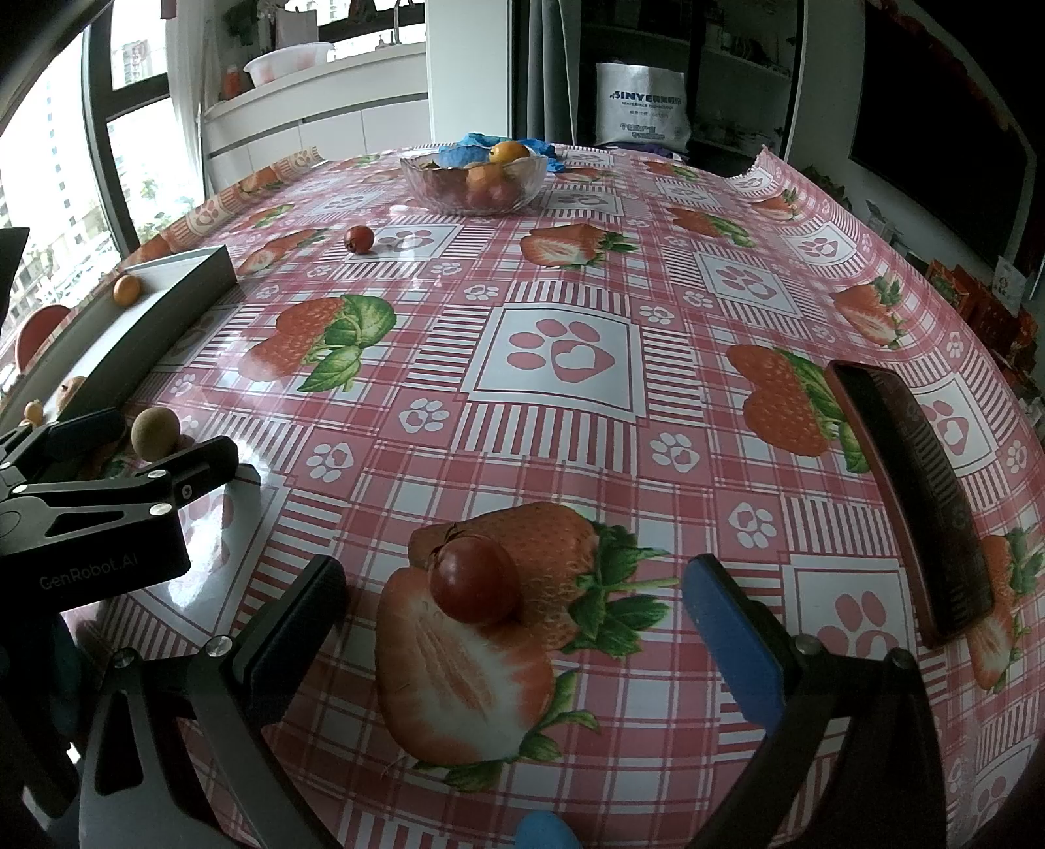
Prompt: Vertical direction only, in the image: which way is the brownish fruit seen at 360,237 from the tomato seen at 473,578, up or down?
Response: up

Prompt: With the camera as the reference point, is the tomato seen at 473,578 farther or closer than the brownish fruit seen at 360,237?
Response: closer

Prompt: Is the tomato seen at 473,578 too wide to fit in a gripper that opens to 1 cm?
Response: yes

